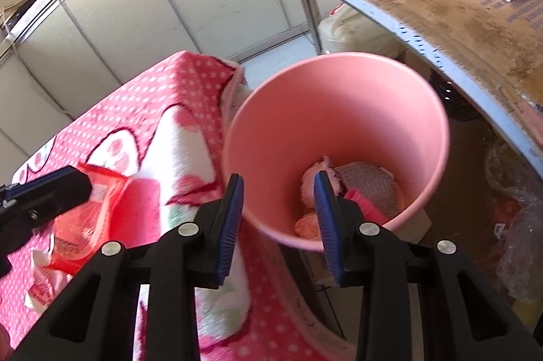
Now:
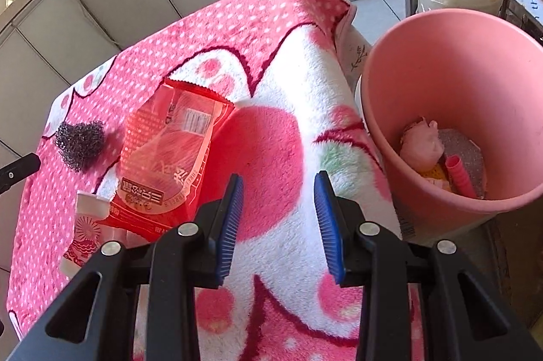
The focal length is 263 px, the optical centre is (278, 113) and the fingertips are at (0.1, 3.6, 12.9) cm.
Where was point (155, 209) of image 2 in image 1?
[75, 256]
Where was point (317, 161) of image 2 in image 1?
[166, 219]
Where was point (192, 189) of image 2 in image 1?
[98, 242]
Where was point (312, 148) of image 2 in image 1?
[165, 209]
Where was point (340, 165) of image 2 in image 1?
[179, 221]
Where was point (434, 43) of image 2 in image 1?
[309, 91]
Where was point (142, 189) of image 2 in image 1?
[65, 243]
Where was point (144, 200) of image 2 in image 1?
[67, 251]
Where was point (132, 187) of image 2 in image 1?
[60, 242]
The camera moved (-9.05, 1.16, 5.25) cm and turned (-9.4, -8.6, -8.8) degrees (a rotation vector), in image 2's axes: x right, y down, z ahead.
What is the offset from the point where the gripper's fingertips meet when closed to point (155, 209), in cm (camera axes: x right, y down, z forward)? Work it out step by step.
Match in image 1: (75, 256)
Lens distortion: too large to triangulate
Depth by eye ~ 14.2 cm
Right of the camera ~ -7.6 cm
Down from the camera ~ 5.9 cm
From the fingertips = (right, down, depth) - fingertips = (-7.6, 5.9, 14.2) - (0.1, 3.6, 12.9) = (-7.7, 2.3, 1.3) cm
Between the fingers? no
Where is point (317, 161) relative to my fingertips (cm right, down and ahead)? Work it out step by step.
Match in image 1: (166, 219)
Lens distortion: too large to triangulate
Depth by eye ~ 14.9 cm
Right of the camera = (x - centre x) * depth / focal length = (317 - 278) * 14.9 / 263 = 2.2 cm
Down from the camera = (y - centre y) * depth / focal length = (161 - 113) * 14.9 / 263 = 2.7 cm
From the fingertips = (right, down, depth) - fingertips = (2.2, 2.7, 14.9) - (0.1, 3.6, 12.9) = (2.1, -0.9, 2.0) cm
Between the fingers? no
